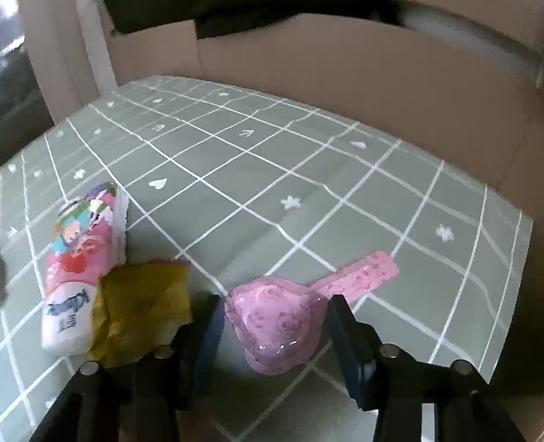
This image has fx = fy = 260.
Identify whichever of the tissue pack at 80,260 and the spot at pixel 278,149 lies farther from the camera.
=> The spot at pixel 278,149, by depth.
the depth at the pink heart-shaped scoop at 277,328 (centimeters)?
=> Close to 11.0 centimetres.
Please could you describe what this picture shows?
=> The picture shows a dark gripper close to a pink scoop on a checked cloth, with a colourful packet and a shiny wrapper off to the left.
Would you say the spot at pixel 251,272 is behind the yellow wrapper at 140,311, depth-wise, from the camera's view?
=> Yes
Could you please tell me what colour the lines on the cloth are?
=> The lines on the cloth are white.
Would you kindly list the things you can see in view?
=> I can see a pink scoop with a handle, a colourful packet, a shiny yellowish wrapper, a checked cloth and dark gripper fingers.
